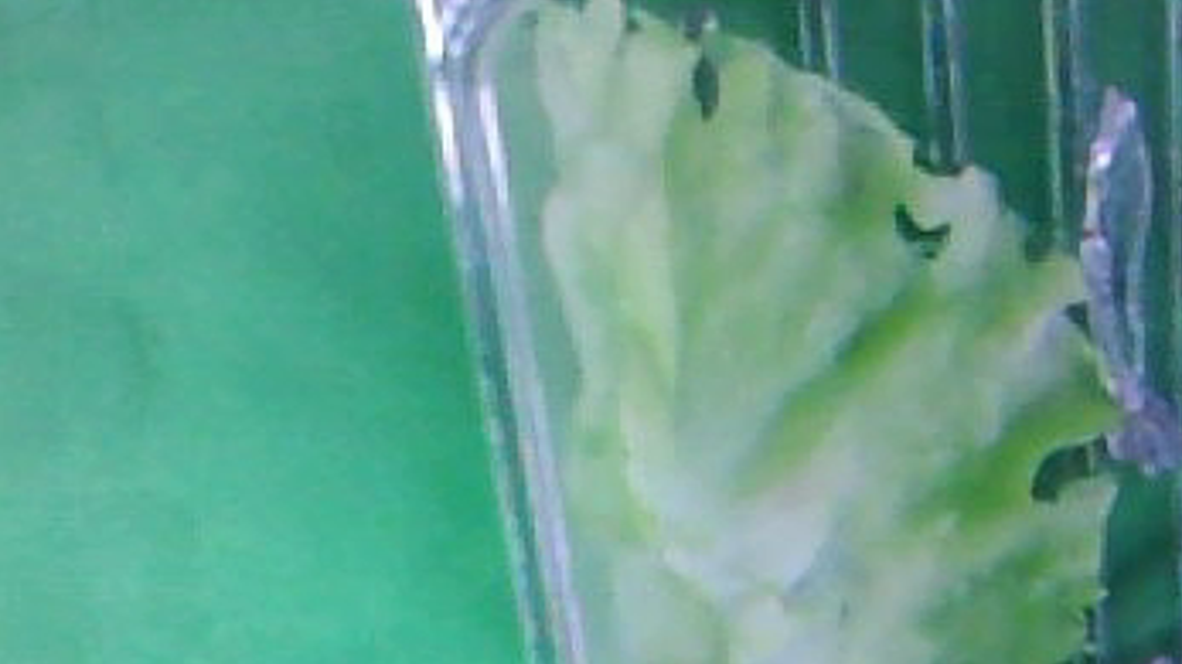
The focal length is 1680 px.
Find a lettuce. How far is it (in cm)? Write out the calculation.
Location: (832, 522)
Endpoints: (562, 497), (1091, 457)
Apparent size = √((1091 - 562)² + (497 - 457)²) = 531 px
Real size ≈ 5.4 cm
Distance = focal length × real size / apparent size = 1680 × 5.4 / 531 = 17.1 cm
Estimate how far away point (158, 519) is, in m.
0.179
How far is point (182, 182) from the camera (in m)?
0.165
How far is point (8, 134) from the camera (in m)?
0.164
